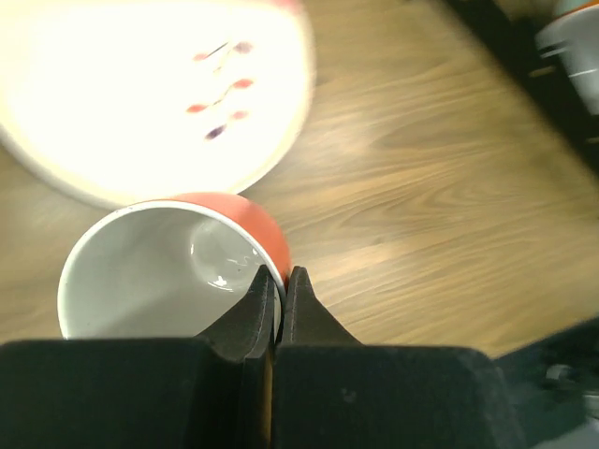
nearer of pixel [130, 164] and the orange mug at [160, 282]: The orange mug at [160, 282]
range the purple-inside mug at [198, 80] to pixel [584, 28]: Not visible
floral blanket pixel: No floral blanket in view
